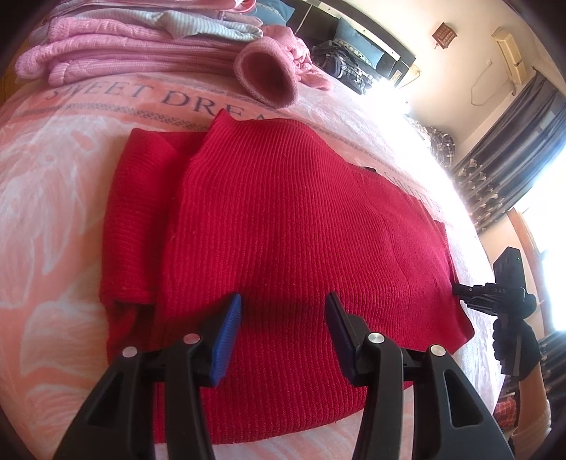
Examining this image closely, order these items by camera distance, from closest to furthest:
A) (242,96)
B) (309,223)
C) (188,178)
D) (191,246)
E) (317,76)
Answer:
(191,246)
(188,178)
(309,223)
(242,96)
(317,76)

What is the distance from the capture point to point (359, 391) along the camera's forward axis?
10.8 centimetres

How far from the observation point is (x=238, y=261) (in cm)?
12.2

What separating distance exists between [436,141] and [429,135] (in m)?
0.21

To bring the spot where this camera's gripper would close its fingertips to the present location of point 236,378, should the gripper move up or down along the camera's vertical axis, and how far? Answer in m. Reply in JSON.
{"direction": "down", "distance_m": 0.035}

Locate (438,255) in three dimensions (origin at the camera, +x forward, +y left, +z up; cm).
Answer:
(26.8, -23.8, -2.2)

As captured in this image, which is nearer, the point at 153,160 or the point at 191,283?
the point at 191,283

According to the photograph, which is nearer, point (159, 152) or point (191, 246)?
point (191, 246)

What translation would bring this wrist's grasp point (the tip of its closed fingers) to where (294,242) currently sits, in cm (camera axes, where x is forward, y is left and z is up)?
(1.1, -0.8, 3.4)

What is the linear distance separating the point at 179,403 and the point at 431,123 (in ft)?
8.79

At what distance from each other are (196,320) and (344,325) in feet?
0.23

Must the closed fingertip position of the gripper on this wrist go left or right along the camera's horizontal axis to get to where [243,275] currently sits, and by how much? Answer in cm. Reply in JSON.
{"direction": "left", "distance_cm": 2.2}

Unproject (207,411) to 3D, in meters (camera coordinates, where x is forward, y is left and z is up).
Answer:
(0.078, 0.037, -0.084)

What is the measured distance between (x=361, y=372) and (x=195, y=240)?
0.10 m

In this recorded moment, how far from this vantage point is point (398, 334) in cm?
15.4

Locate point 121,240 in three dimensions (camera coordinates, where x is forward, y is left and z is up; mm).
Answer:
(94, 86, 0)

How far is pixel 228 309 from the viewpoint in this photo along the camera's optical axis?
9.5 cm

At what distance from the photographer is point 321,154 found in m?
0.22

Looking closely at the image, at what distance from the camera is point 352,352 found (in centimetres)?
7.3

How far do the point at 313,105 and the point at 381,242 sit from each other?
0.35 m

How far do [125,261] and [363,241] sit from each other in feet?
0.57

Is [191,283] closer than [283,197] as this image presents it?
Yes

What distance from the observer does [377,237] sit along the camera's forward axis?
0.638 ft

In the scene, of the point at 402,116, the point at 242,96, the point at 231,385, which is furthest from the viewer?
the point at 402,116

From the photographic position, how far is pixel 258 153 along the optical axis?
0.589 feet

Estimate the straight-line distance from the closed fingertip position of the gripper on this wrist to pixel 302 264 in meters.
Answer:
0.02

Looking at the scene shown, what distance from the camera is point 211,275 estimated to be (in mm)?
109
